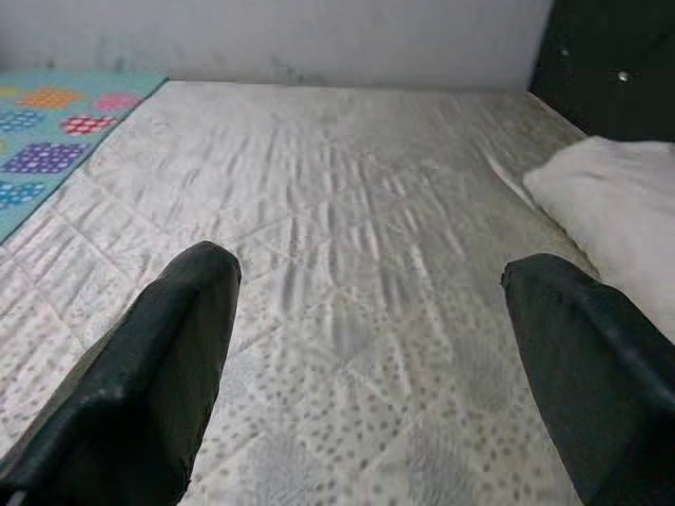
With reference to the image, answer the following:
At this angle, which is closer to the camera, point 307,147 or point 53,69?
point 307,147

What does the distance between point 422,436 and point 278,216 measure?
0.435 meters

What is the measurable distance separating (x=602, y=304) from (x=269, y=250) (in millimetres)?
608

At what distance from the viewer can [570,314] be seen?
0.252 feet

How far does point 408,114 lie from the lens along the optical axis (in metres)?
1.179

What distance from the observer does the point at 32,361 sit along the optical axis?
0.483 meters

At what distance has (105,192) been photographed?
0.779 m

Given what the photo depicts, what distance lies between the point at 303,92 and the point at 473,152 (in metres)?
0.559

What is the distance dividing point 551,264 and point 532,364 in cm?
2.2

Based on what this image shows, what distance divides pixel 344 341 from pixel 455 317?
0.510ft

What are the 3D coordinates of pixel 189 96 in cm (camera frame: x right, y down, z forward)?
(-41.6, -42.9, 119.8)

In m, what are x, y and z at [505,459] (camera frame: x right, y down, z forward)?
(0.164, 0.204, 0.420)

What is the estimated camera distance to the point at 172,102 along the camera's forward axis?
1.153 m

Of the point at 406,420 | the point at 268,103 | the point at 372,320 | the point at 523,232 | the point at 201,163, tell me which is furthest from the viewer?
the point at 268,103

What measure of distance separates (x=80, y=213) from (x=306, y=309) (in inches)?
17.50

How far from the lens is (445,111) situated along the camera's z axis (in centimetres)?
121.4

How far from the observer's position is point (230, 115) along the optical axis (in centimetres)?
109.9

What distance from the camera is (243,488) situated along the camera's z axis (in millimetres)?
386

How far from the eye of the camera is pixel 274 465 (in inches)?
15.89

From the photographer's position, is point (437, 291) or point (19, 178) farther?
point (19, 178)

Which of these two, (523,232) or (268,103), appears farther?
(268,103)

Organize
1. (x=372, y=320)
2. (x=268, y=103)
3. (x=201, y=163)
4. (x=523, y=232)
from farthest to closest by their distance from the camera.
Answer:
(x=268, y=103) → (x=201, y=163) → (x=523, y=232) → (x=372, y=320)

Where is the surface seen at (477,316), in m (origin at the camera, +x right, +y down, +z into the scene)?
(0.186, 0.090, 0.575)
